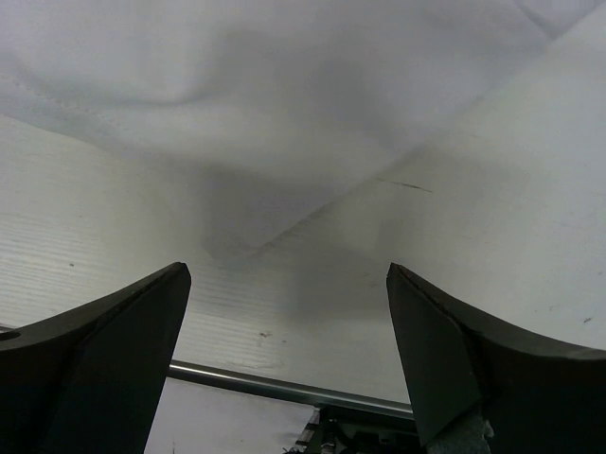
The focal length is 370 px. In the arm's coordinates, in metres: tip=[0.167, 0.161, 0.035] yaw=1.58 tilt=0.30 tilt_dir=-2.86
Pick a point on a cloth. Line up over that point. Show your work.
Cloth: at (259, 106)
Going straight down, the gripper lands at: (294, 237)
Error right in the image ~ -0.011 m
Error up in the image ~ 0.060 m
Image right, in the arm's axes = (cos(yaw), sin(yaw)) = (cos(1.58), sin(1.58)) = (-0.009, 1.000)
Image up, in the arm's axes = (-sin(yaw), cos(yaw)) = (-1.000, -0.009)
Move = error right * image right + error up * image up = -0.011 * (-0.009, 1.000) + 0.060 * (-1.000, -0.009) = (-0.060, -0.012) m
New position = tip + move = (0.167, 0.161) + (-0.060, -0.012) = (0.107, 0.149) m
Length of the move = sqrt((-0.060)**2 + (-0.012)**2) = 0.061 m
Lined up already (within 0.02 m)? 0.061 >= 0.02, so no
